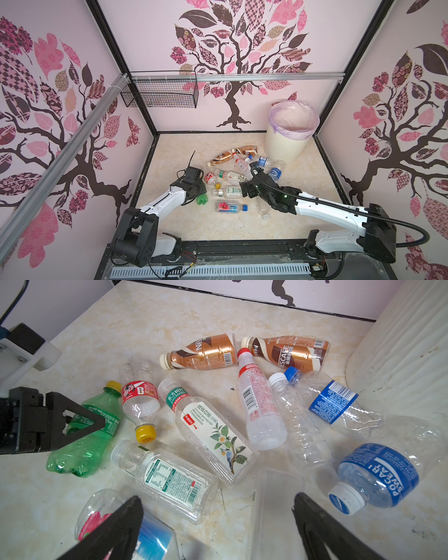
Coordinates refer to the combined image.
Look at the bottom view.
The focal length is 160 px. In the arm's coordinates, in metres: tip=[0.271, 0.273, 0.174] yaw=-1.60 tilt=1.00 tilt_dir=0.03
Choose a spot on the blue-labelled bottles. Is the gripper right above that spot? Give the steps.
Blue-labelled bottles: at (378, 474)
Going straight down, the gripper lands at: (226, 507)
Gap right in the image ≈ 0.180 m
Gap up in the image ≈ 0.029 m
Image right, in the arm's axes = (cos(yaw), sin(yaw)) = (cos(-1.60), sin(-1.60)) = (-0.029, -1.000)
Image up, in the arm's axes = (-sin(yaw), cos(yaw)) = (1.000, -0.029)
Move = gap right * image right + gap up * image up = 0.180 * (-0.029, -1.000) + 0.029 * (1.000, -0.029) = (0.024, -0.181) m
Goal = tip + move = (0.271, 0.273) + (0.024, -0.181) = (0.295, 0.092) m
Distance to move = sqrt(0.024^2 + (-0.181)^2) = 0.183 m
Lined up (within 0.02 m)? 0.183 >= 0.02, so no
